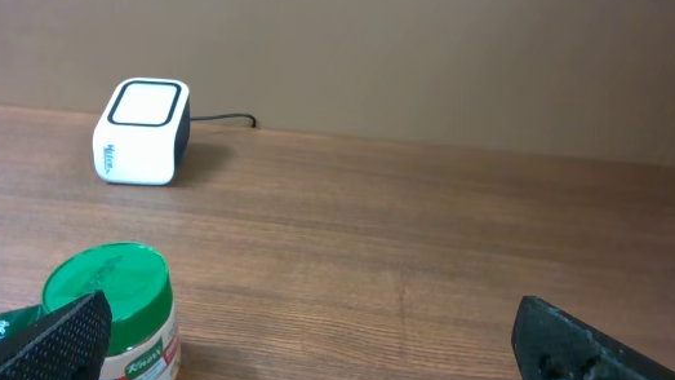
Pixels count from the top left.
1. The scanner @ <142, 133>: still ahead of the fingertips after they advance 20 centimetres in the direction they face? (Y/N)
Y.
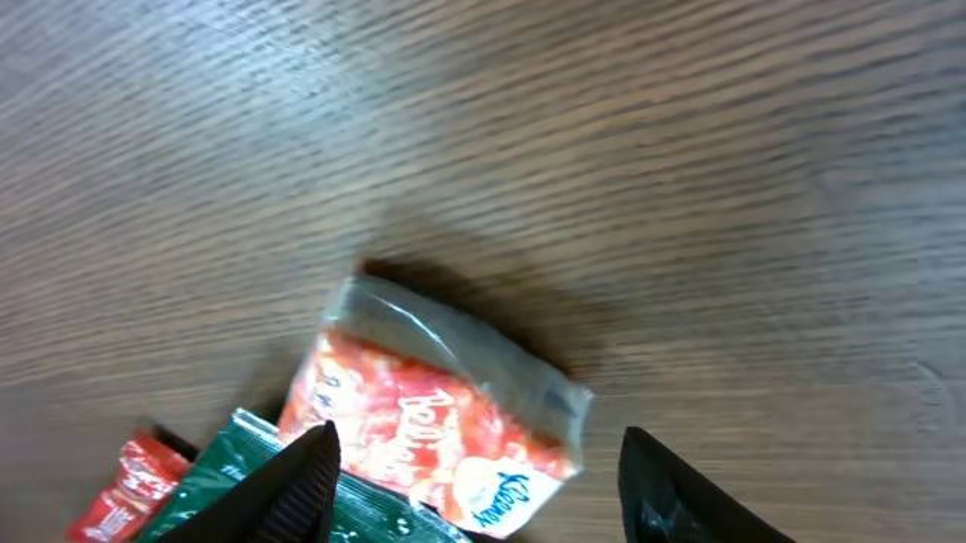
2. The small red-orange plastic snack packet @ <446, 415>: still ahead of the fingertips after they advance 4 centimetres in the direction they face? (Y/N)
N.
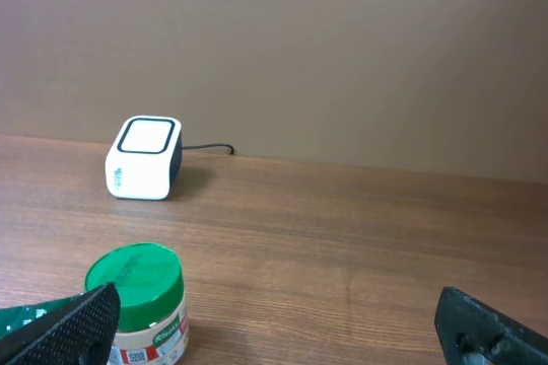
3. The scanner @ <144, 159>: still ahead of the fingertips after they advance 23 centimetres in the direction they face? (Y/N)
Y.
